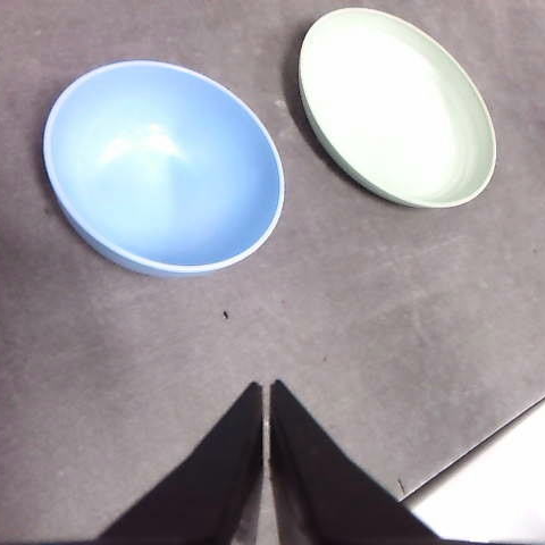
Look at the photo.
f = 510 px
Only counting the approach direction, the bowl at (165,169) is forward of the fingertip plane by 23.9 centimetres.
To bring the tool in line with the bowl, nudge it left.
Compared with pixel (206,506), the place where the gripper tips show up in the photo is higher.
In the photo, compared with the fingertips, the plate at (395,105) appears higher.
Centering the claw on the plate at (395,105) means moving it 11.6 centimetres to the right and 5.0 centimetres up.
